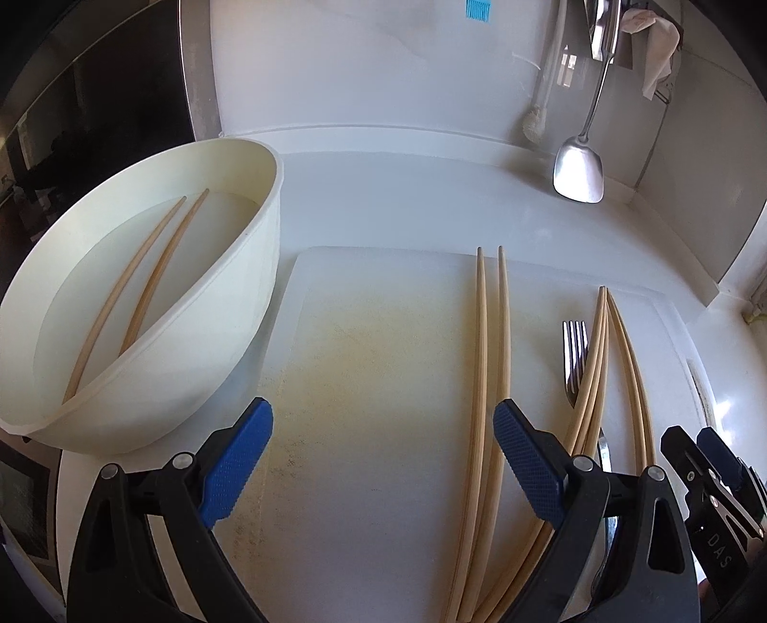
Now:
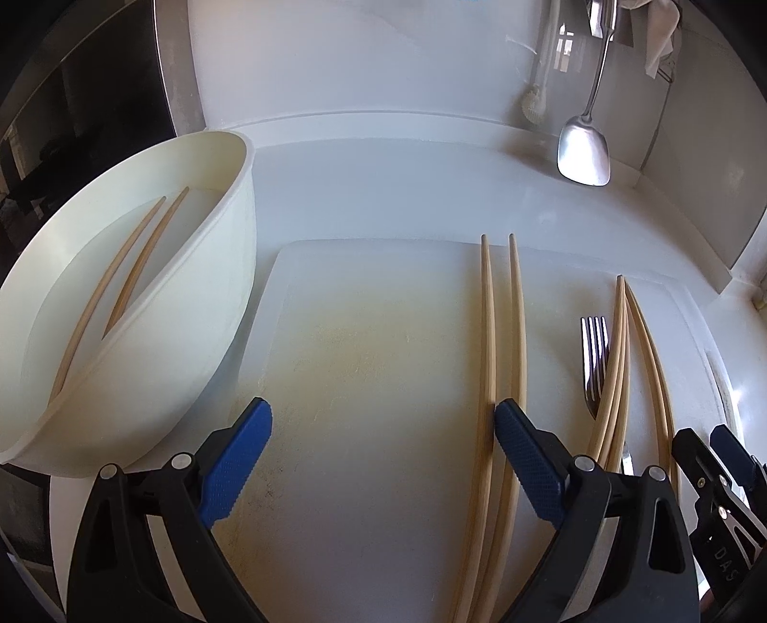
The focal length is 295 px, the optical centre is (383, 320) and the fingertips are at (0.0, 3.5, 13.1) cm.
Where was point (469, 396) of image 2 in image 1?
[464, 391]
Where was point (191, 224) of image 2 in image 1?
[215, 226]
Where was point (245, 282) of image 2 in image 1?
[269, 282]
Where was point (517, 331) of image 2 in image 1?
[507, 333]
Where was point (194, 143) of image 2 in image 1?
[218, 148]
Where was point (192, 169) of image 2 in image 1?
[213, 173]
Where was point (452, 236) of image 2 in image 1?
[452, 248]
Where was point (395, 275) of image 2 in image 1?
[402, 282]
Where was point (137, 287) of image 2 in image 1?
[162, 281]
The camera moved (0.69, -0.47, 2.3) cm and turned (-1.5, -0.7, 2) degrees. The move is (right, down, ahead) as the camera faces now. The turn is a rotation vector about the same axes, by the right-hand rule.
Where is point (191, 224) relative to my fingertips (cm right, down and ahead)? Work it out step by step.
Same point in image 1: (215, 226)
Lens distortion: too large to triangulate
Depth ≈ 18.1 cm
Right of the camera ≈ -14.6 cm
Down from the camera ≈ -7.3 cm
Offset = (right, down, depth) − fingertips = (-14.6, -7.3, 18.1) − (0.0, 3.5, 13.1) = (-14.6, -10.8, 5.0) cm
Between the fingers? no
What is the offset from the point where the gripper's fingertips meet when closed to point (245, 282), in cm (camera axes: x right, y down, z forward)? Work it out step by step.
Same point in image 1: (269, 282)
Lens distortion: too large to triangulate
Depth ≈ 14.1 cm
Right of the camera ≈ -7.2 cm
Down from the camera ≈ -2.0 cm
Offset = (right, down, depth) − fingertips = (-7.2, -2.0, 14.1) − (0.0, 3.5, 13.1) = (-7.2, -5.5, 1.0) cm
Between the fingers? no
